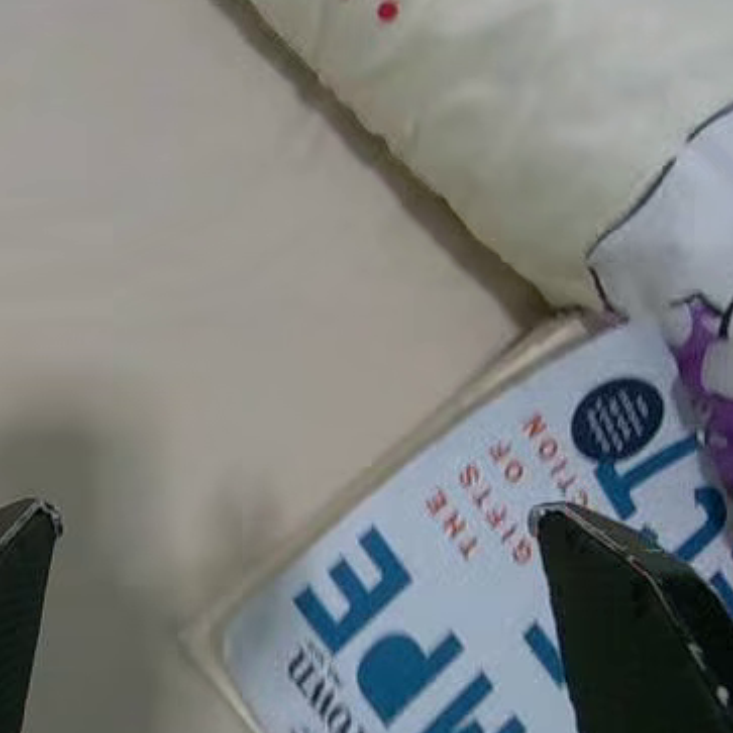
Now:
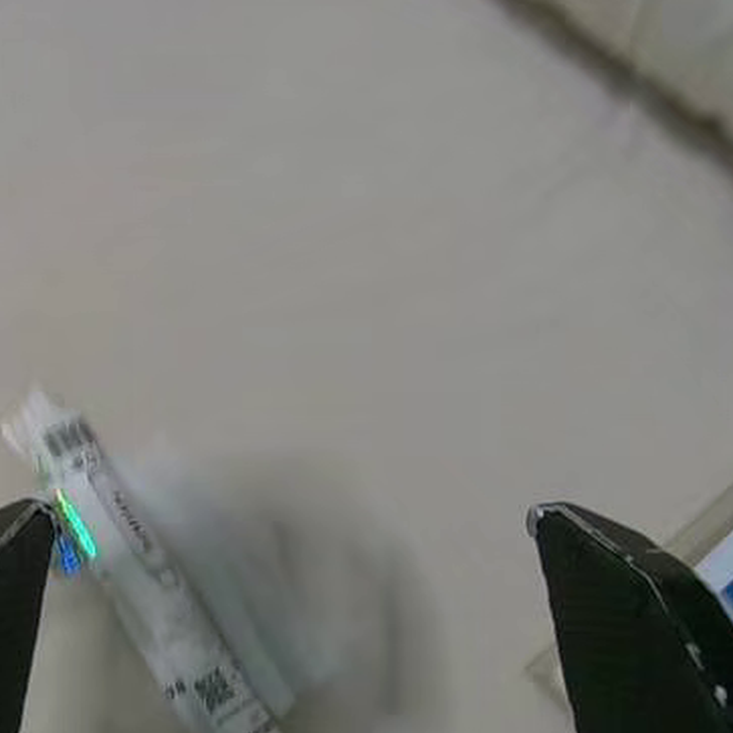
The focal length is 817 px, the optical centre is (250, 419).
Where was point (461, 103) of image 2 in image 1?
[156, 94]
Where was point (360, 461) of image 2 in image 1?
[29, 446]
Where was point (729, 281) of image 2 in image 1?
[377, 289]
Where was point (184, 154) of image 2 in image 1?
out of view
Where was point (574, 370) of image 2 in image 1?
[236, 364]
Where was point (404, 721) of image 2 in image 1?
[55, 692]
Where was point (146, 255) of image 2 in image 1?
out of view
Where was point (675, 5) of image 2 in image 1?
[344, 30]
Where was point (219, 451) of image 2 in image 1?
out of view
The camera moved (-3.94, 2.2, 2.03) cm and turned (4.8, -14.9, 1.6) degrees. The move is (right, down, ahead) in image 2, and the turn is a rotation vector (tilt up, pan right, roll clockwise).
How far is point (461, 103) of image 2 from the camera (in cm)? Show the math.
In image 1: (156, 94)
Lens distortion: small
Corrected for the turn = (156, 94) rotated by (-4.8, 14.9, -1.6) degrees = (362, 170)
Shift in x = 362 - 461 = -99 px
Pixels from centre = 362 - 250 = 112 px
Depth = (focal length · move right - pixels from centre · move ahead) / shift = (817 · (-3.94) - 112 · 2.03) / (-99) = (-3218.98 - 227.36) / (-99) = -3446.34 / (-99) = 34.8 cm
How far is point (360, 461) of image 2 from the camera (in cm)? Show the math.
In image 1: (29, 446)
Lens distortion: small
Corrected for the turn = (29, 446) rotated by (-4.8, 14.9, -1.6) degrees = (248, 516)
Shift in x = 248 - 360 = -112 px
Pixels from centre = 248 - 250 = -2 px
Depth = (focal length · move right - pixels from centre · move ahead) / shift = (817 · (-3.94) - (-2) · 2.03) / (-112) = (-3218.98 - (-4.06)) / (-112) = -3214.92 / (-112) = 28.7 cm
